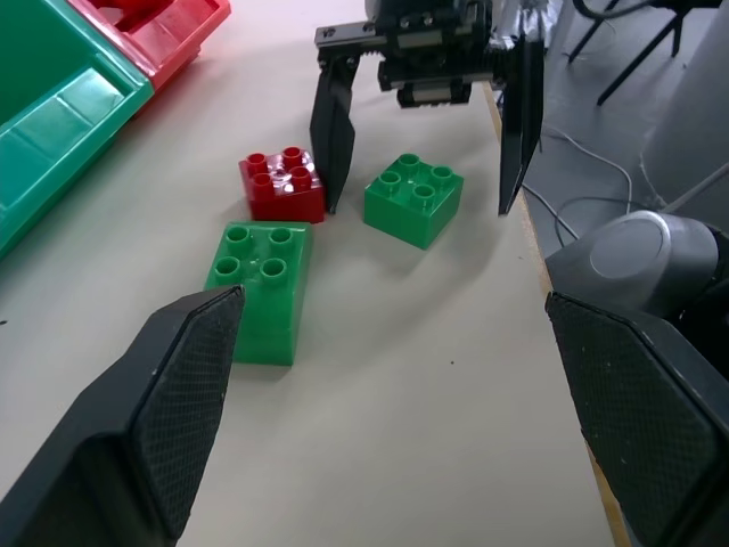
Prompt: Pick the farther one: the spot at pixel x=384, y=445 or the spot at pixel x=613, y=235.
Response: The spot at pixel x=613, y=235

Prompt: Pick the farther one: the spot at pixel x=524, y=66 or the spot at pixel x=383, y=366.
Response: The spot at pixel x=524, y=66

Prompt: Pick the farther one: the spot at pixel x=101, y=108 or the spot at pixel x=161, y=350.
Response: The spot at pixel x=101, y=108

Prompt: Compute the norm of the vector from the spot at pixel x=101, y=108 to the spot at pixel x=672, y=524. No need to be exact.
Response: About 24 cm

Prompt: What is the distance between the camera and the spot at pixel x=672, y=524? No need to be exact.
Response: About 6 cm

